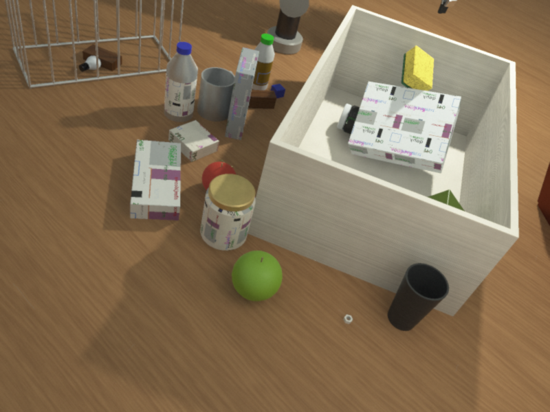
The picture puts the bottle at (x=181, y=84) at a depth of 107.4 centimeters.
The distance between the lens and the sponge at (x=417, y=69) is 111.1 centimeters.
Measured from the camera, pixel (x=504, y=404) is 82.0 centimeters away.
